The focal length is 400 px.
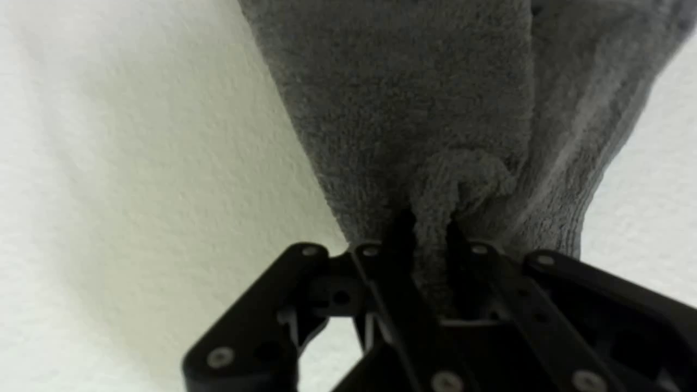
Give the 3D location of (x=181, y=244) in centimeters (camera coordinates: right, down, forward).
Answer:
(-10.6, 3.0, 24.9)

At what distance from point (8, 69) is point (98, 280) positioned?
0.140 m

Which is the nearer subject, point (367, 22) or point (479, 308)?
point (479, 308)

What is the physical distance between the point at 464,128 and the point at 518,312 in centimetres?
9.3

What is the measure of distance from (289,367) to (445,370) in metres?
0.034

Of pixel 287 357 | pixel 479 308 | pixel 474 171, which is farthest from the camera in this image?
pixel 474 171

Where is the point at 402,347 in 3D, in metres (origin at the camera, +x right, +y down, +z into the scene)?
(0.010, 0.030, 0.081)

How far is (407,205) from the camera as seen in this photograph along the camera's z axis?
0.164 m

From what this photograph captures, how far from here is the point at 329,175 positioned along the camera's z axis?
0.539 ft

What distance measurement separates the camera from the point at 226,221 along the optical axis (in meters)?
0.244

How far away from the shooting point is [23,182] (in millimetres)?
251

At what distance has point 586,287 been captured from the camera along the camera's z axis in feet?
0.354

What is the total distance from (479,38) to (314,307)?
127mm

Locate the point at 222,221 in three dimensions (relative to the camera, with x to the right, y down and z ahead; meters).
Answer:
(-0.078, 0.015, 0.244)

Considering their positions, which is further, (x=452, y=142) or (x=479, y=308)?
(x=452, y=142)

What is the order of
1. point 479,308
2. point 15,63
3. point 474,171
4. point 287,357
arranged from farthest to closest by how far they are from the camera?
point 15,63 > point 474,171 > point 479,308 > point 287,357

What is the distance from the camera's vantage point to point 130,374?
10.34 inches

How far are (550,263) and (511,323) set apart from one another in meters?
0.038

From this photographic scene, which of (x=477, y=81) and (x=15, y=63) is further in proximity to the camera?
(x=15, y=63)

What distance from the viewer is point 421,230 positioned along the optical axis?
0.147 metres

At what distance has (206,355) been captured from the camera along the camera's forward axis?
0.275 feet

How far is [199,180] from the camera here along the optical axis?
242 millimetres

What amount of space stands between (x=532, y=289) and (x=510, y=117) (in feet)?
0.294
